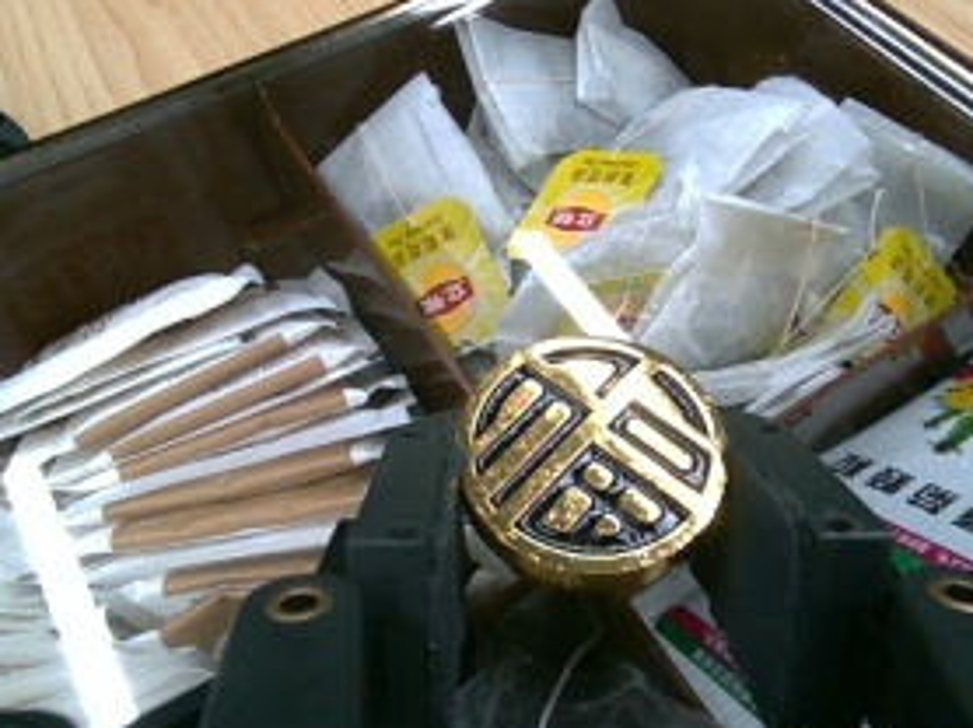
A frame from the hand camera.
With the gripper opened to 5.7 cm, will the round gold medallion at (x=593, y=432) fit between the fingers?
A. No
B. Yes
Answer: B. Yes
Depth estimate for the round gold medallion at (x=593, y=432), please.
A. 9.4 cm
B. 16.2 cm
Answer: A. 9.4 cm
